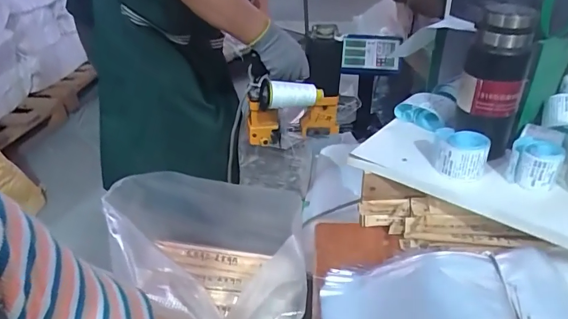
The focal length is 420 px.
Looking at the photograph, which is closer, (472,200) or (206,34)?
(472,200)

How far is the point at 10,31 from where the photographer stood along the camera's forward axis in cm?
184.2

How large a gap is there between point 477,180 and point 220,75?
661mm

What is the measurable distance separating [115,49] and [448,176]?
2.363 ft

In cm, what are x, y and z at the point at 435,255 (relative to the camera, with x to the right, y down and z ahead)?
(20.0, 12.6, 55.4)

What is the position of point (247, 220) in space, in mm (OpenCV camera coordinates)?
(-57, 96, 668)

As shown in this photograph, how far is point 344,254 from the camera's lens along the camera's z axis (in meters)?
0.641

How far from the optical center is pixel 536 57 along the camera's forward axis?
0.576 metres

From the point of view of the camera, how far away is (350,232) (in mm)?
672

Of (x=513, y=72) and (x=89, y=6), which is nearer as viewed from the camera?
(x=513, y=72)

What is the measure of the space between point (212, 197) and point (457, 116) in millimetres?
406

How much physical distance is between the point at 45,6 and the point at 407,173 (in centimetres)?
238.6

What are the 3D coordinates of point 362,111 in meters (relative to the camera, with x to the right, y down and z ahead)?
(0.344, -0.211, 1.831)

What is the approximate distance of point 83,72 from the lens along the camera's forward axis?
7.041 ft

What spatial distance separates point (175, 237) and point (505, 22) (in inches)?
23.18

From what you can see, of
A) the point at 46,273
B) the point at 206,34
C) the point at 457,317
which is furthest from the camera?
the point at 206,34

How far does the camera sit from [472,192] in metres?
0.574

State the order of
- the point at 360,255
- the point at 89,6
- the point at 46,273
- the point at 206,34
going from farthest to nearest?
the point at 206,34 → the point at 89,6 → the point at 360,255 → the point at 46,273

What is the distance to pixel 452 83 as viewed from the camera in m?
0.725

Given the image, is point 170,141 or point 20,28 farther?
point 20,28

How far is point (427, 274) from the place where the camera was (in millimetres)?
532

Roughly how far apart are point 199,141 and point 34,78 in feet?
4.959

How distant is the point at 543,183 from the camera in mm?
549
